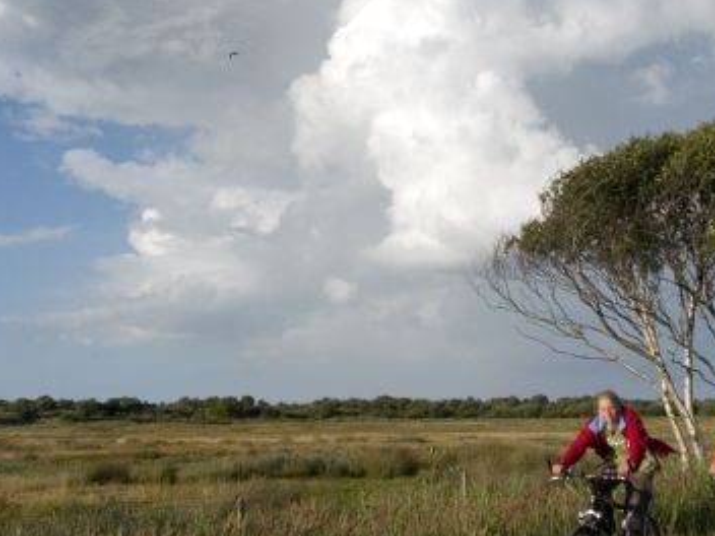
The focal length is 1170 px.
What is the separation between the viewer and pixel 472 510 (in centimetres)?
1300

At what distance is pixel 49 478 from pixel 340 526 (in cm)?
3964

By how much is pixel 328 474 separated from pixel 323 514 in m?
38.5

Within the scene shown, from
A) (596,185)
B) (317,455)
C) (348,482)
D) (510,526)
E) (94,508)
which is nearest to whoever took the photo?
(510,526)

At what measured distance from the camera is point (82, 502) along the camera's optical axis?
126 feet

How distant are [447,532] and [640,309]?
673 inches

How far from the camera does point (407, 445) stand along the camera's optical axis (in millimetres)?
64645

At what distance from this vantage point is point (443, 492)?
14881 millimetres

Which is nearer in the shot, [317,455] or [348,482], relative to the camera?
[348,482]

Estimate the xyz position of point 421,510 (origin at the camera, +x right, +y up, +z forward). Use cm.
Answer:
(72, -270, 1312)

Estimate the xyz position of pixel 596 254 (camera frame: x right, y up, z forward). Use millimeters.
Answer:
(5854, 317, 28236)

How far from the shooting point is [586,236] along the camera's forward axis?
28.1 meters

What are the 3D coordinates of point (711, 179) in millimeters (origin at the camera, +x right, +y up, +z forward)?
(8069, 2001, 25926)

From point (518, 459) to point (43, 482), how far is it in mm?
18644

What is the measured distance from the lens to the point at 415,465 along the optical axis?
169ft

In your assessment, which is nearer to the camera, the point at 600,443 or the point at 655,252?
the point at 600,443

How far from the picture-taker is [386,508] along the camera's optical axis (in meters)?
13.3

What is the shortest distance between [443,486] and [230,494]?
75.9 feet

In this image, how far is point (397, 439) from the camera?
76667 mm

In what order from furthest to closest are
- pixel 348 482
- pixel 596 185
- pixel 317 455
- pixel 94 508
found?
pixel 317 455 → pixel 348 482 → pixel 94 508 → pixel 596 185

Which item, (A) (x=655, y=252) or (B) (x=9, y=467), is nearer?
(A) (x=655, y=252)

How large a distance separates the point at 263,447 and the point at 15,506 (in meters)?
34.2

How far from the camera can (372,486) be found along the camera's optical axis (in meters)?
44.3
